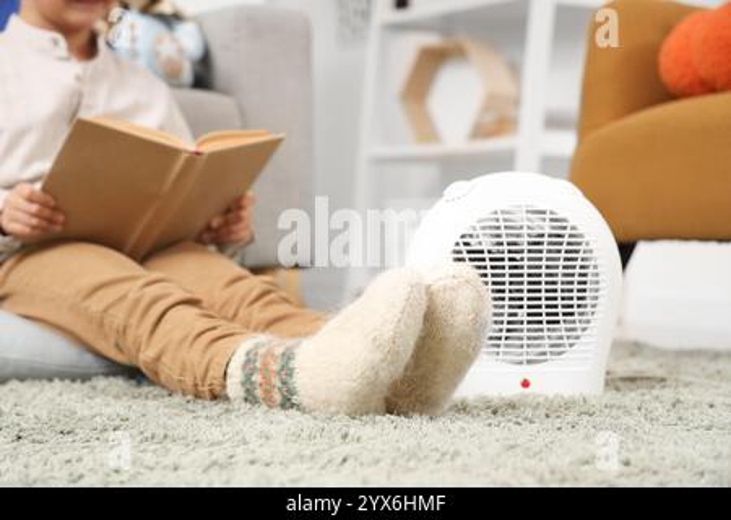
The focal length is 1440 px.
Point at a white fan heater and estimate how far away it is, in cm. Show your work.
Position in the image: (530, 280)
Edge pixels: (484, 176), (580, 394)
Apparent span = sqrt((580 - 484)^2 + (394 - 176)^2) = 238 px
Real span ≈ 24.9 cm
Depth = focal length * real span / apparent span = 1440 * 24.9 / 238 = 150.7 cm
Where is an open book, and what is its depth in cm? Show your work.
Position in the image: (150, 182)
Edge pixels: (46, 192), (267, 161)
Apparent span = sqrt((267 - 46)^2 + (192 - 161)^2) = 223 px
Real span ≈ 26.1 cm
Depth = focal length * real span / apparent span = 1440 * 26.1 / 223 = 168.5 cm
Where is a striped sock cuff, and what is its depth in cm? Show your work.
Position in the image: (263, 372)
Edge pixels: (237, 348), (301, 405)
Apparent span = sqrt((301 - 237)^2 + (405 - 348)^2) = 86 px
Real span ≈ 8.4 cm
Depth = focal length * real span / apparent span = 1440 * 8.4 / 86 = 140.7 cm
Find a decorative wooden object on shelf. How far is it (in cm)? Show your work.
Position in the image: (489, 75)
Edge pixels: (405, 83), (519, 95)
Apparent span = sqrt((519 - 405)^2 + (95 - 83)^2) = 115 px
Real span ≈ 23.6 cm
Depth = focal length * real span / apparent span = 1440 * 23.6 / 115 = 295.5 cm
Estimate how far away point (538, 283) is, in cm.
152.6
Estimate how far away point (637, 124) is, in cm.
190.1
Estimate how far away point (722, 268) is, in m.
2.929
